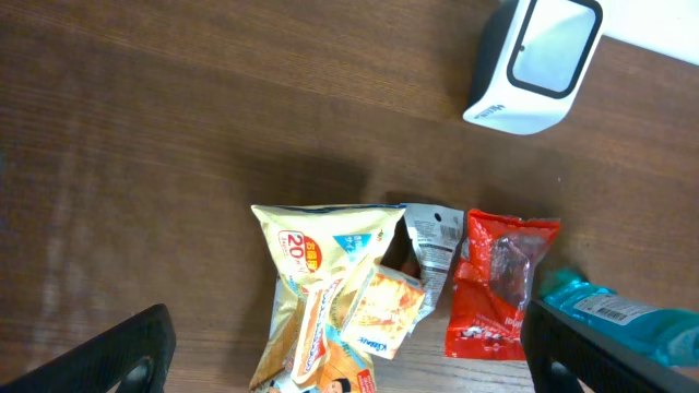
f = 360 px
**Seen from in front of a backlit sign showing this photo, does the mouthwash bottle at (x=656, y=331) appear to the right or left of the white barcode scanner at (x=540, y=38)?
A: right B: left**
A

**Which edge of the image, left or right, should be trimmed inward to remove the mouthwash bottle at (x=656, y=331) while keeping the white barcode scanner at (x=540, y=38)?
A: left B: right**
B

